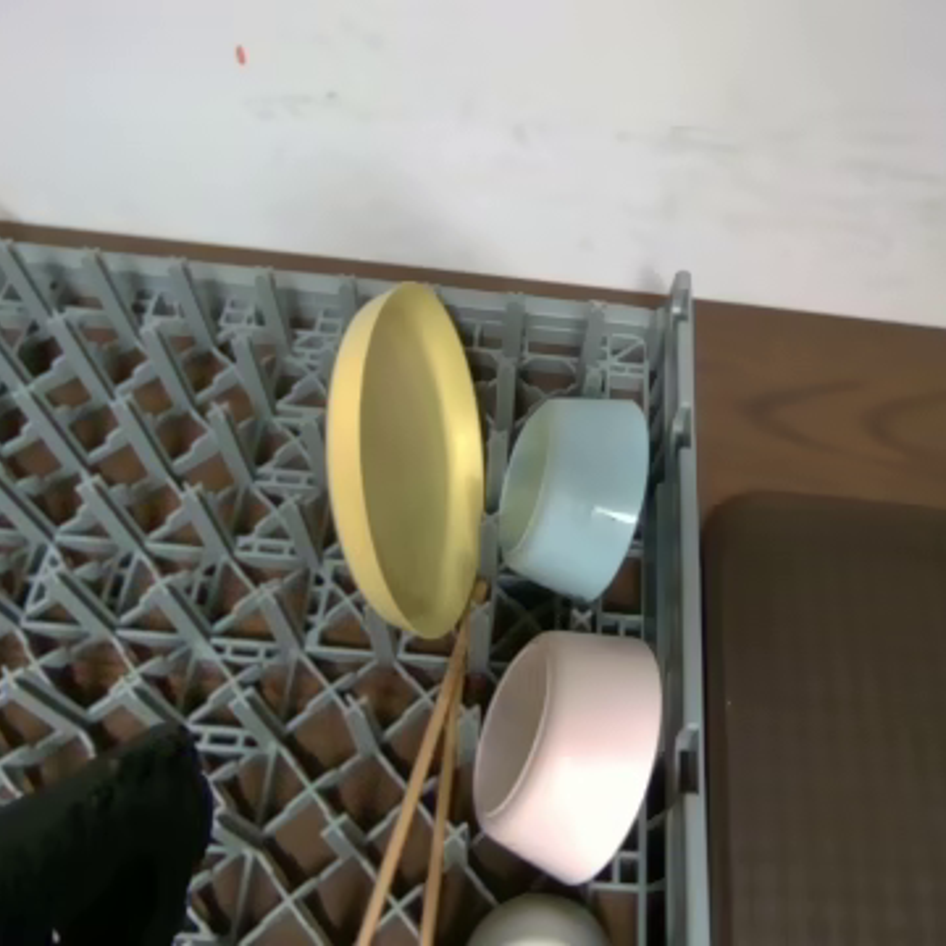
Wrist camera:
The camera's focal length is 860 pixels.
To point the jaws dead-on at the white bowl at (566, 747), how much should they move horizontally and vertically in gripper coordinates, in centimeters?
Shift 0.5 cm to the left and 19.5 cm down.
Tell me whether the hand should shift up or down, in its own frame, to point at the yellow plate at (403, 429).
You'd move down.
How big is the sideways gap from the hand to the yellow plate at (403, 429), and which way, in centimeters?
Close to 9.4 cm to the left.
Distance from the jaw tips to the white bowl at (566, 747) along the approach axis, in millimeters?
207 mm.
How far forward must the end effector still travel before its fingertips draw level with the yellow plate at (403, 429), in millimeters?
The yellow plate at (403, 429) is 350 mm ahead.
